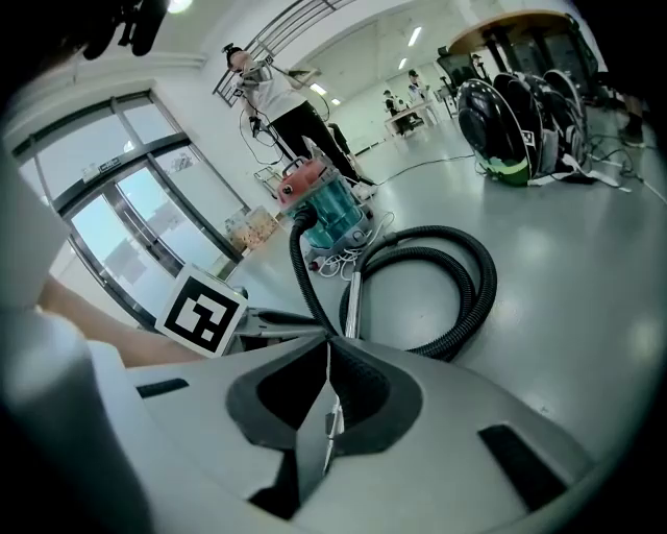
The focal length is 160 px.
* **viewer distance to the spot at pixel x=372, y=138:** 589.1 cm.
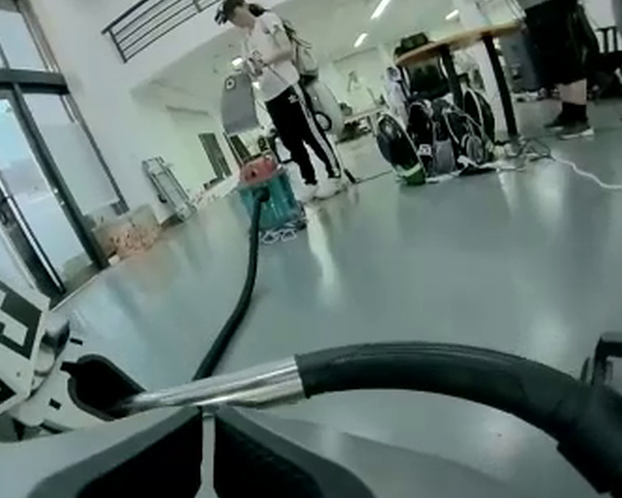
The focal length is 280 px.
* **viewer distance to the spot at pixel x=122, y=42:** 349.8 cm.
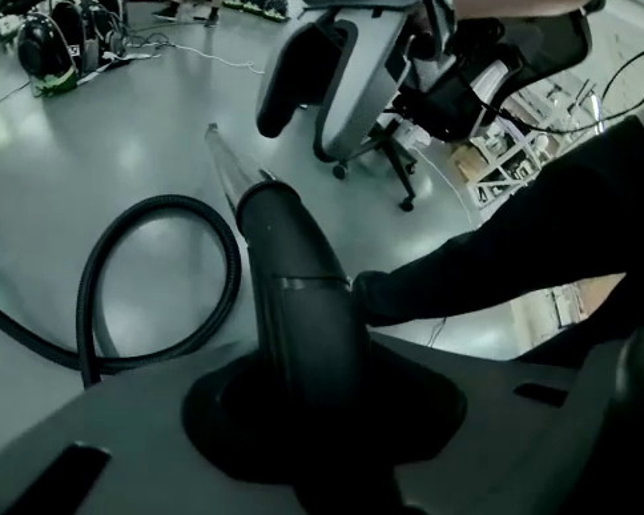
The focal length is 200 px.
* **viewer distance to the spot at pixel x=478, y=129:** 54.9 cm.
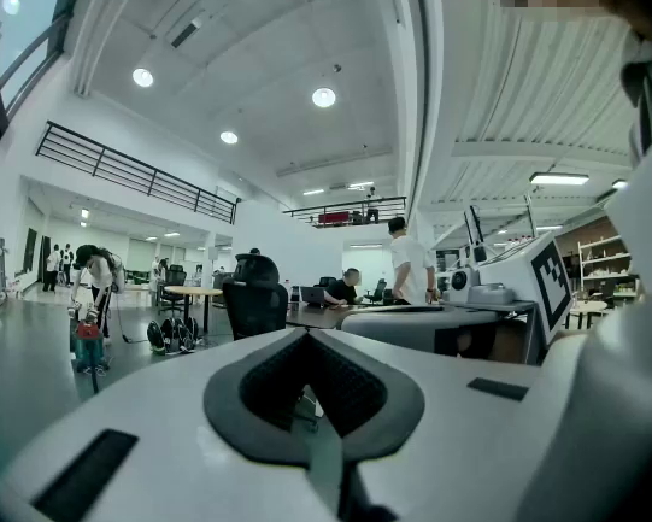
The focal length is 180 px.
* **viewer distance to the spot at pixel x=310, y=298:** 240.5 cm.
